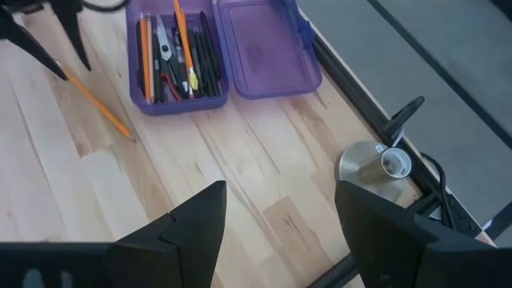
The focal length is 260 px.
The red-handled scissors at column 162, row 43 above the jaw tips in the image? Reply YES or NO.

YES

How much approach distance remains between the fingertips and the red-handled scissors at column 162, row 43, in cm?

35.9 cm

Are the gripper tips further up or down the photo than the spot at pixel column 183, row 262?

up

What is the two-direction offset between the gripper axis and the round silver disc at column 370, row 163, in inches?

right: 5.4 in, down: 3.5 in

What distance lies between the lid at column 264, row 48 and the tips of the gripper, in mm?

382 mm

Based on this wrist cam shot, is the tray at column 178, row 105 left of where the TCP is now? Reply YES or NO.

YES

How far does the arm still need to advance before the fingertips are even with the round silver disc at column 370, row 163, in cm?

21.9 cm

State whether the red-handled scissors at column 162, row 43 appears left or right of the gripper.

left

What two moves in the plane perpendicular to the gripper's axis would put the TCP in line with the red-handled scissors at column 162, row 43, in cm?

left: 16.8 cm, up: 6.2 cm

